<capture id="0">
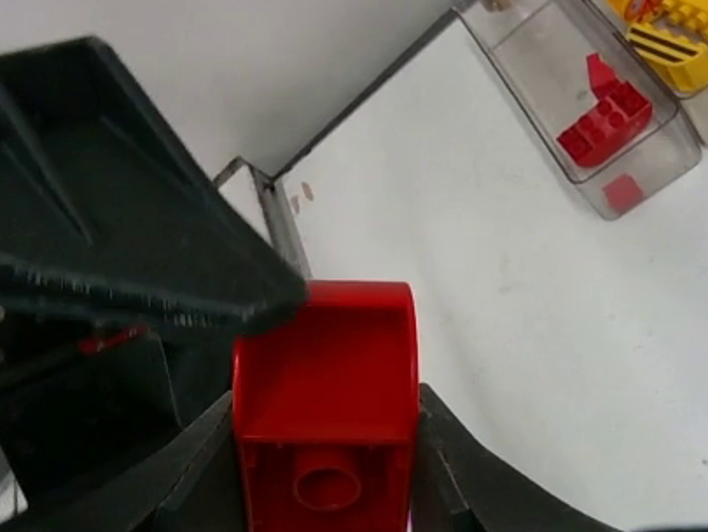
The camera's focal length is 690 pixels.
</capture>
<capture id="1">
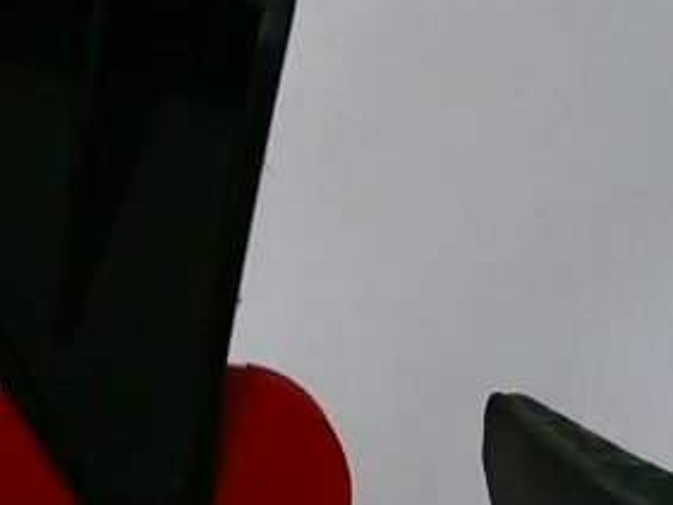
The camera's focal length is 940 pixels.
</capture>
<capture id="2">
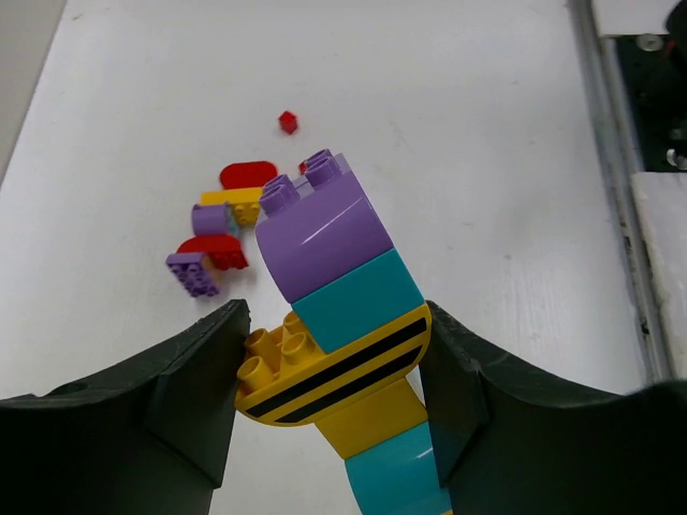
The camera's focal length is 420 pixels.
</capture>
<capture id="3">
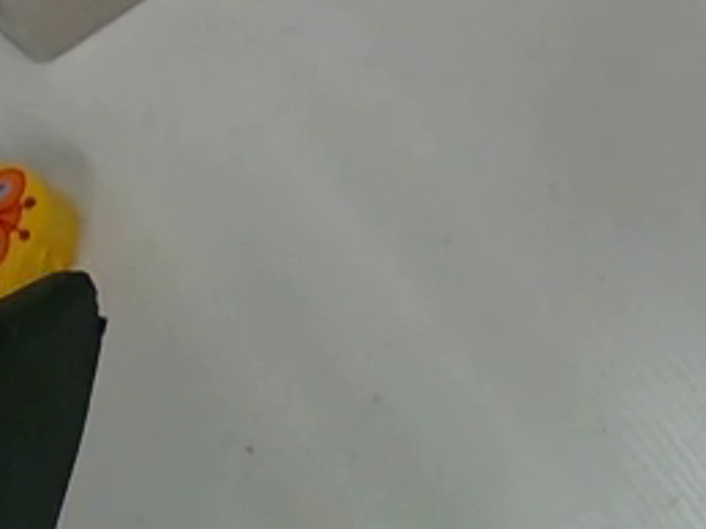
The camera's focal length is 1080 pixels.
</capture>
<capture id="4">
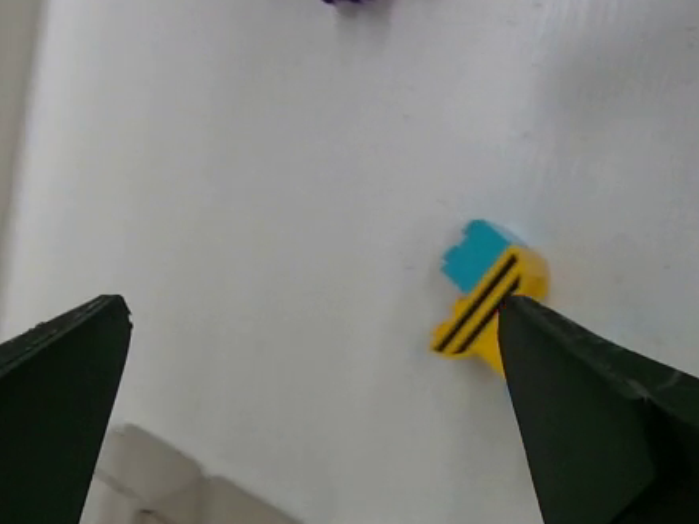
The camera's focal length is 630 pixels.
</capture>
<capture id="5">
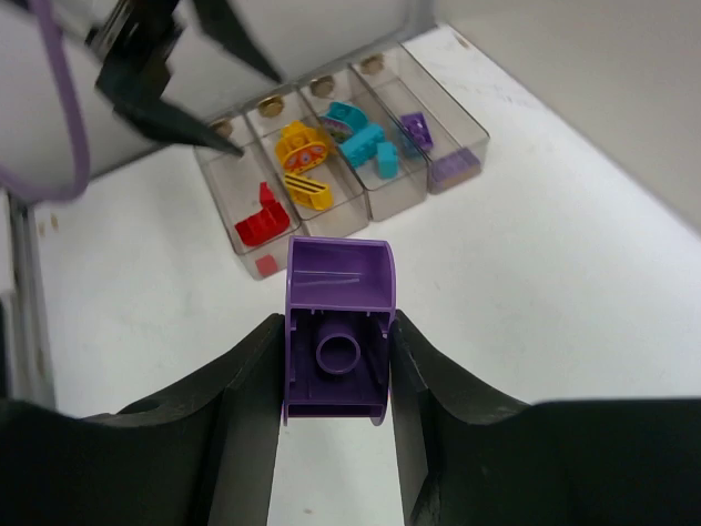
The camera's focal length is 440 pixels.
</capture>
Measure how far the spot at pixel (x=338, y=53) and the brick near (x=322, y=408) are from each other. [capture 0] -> 0.690 metres
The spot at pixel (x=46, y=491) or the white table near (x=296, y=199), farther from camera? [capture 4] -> The white table near (x=296, y=199)
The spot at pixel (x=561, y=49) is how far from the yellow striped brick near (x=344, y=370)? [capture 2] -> 0.590 metres
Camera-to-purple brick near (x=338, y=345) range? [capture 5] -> 0.138 metres
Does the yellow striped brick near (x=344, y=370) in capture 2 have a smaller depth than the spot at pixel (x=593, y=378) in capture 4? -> No
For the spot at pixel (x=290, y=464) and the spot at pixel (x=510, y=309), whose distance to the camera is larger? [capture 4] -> The spot at pixel (x=290, y=464)
